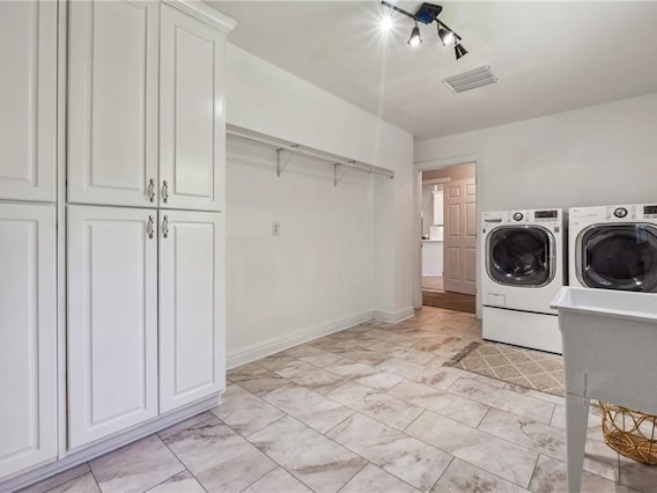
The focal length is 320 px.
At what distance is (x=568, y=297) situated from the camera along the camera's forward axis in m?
1.43

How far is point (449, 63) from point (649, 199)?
243 cm

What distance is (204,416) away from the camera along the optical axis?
193cm

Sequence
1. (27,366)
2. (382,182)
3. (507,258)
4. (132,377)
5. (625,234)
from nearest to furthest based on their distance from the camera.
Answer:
(27,366), (132,377), (625,234), (507,258), (382,182)

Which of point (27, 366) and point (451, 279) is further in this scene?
point (451, 279)

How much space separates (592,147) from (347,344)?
328 cm

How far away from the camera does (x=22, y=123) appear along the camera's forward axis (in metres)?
1.31

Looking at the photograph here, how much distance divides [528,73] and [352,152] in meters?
1.65

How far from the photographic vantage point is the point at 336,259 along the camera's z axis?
361 cm

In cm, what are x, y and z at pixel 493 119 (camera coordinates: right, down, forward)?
(192, -147, 370)

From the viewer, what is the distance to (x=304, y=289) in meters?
3.27

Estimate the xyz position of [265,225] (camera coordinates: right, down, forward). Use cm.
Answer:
(-56, -19, 289)

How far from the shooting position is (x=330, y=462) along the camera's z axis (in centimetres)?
152

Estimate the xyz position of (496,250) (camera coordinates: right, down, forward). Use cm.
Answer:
(170, 4, 322)

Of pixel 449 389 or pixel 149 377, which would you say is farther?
pixel 449 389

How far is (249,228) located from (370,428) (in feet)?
5.82

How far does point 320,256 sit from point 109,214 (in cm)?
214

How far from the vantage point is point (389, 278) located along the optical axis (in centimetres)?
400

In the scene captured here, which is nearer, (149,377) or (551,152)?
(149,377)

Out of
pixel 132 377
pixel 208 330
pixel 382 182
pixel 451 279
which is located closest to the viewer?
pixel 132 377

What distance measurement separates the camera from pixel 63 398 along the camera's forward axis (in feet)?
4.64

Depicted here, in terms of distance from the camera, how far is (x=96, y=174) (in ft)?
4.90

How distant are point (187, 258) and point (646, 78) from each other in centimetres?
390
